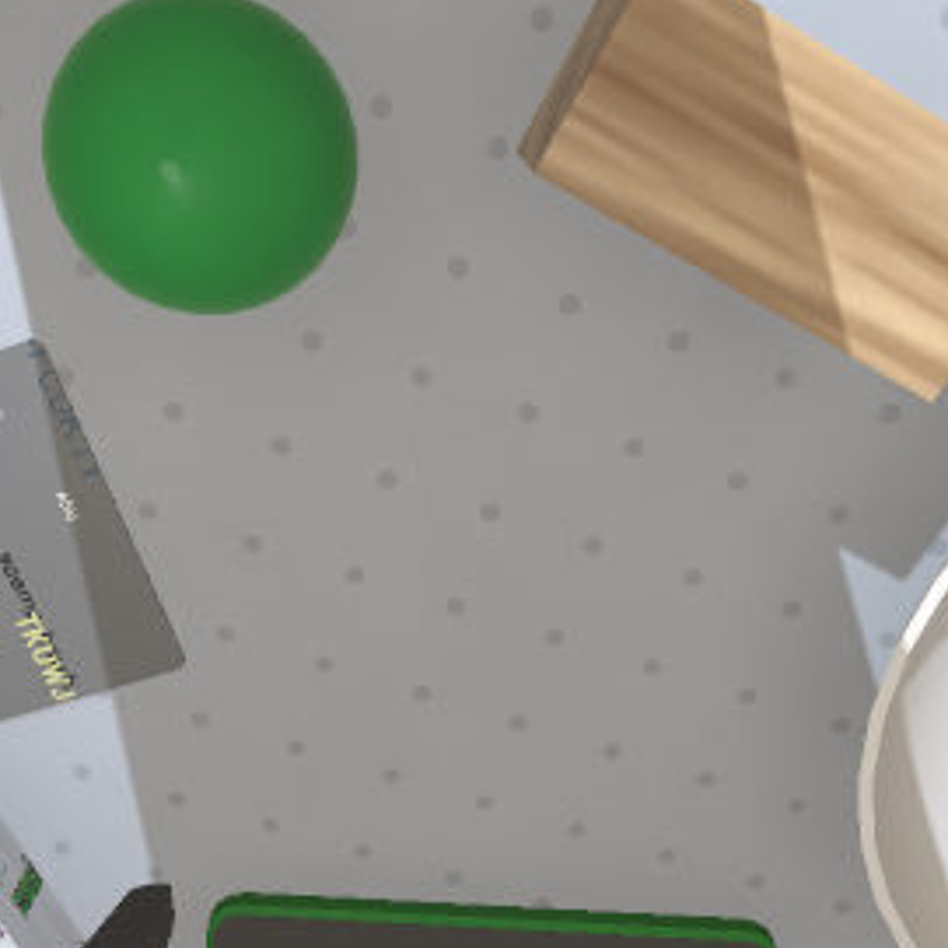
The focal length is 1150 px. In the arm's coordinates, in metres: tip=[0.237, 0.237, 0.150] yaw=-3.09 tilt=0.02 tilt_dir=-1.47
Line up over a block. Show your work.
Block: at (788, 173)
Where the gripper would land: (501, 395)
Gap right in the image ≈ 0.044 m
Gap up in the image ≈ 0.051 m
Image right, in the arm's axes = (cos(yaw), sin(yaw)) = (cos(-3.09), sin(-3.09)) = (-0.999, -0.052)
Image up, in the arm's axes = (-sin(yaw), cos(yaw)) = (0.052, -0.999)
Move = gap right × image right + gap up × image up = 0.044 × (-0.999, -0.052) + 0.051 × (0.052, -0.999) = (-0.041, -0.053) m
Target = tip + move = (0.237, 0.237) + (-0.041, -0.053) = (0.196, 0.184) m
Distance to move = √((-0.041)² + (-0.053)²) = 0.067 m
Already lined up (within 0.02 m)? 0.067 ≥ 0.02, so no
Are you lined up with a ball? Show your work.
Ball: at (201, 152)
Where the gripper would land: (501, 395)
Gap right in the image ≈ -0.049 m
Gap up in the image ≈ 0.057 m
Image right, in the arm's axes = (cos(yaw), sin(yaw)) = (cos(-3.09), sin(-3.09)) = (-0.999, -0.052)
Image up, in the arm's axes = (-sin(yaw), cos(yaw)) = (0.052, -0.999)
Move = gap right × image right + gap up × image up = -0.049 × (-0.999, -0.052) + 0.057 × (0.052, -0.999) = (0.052, -0.054) m
Target = tip + move = (0.237, 0.237) + (0.052, -0.054) = (0.289, 0.183) m
Distance to move = √(0.052² + (-0.054)²) = 0.075 m
Lined up (within 0.02 m)? 0.075 ≥ 0.02, so no
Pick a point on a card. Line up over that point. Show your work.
Card: at (8, 529)
Where the gripper would land: (501, 395)
Gap right in the image ≈ -0.116 m
Gap up in the image ≈ -0.029 m
Image right, in the arm's axes = (cos(yaw), sin(yaw)) = (cos(-3.09), sin(-3.09)) = (-0.999, -0.052)
Image up, in the arm's axes = (-sin(yaw), cos(yaw)) = (0.052, -0.999)
Move = gap right × image right + gap up × image up = -0.116 × (-0.999, -0.052) + (-0.029) × (0.052, -0.999) = (0.114, 0.035) m
Target = tip + move = (0.237, 0.237) + (0.114, 0.035) = (0.351, 0.272) m
Distance to move = √(0.114² + 0.035²) = 0.119 m
Already lined up (within 0.02 m)? 0.119 ≥ 0.02, so no
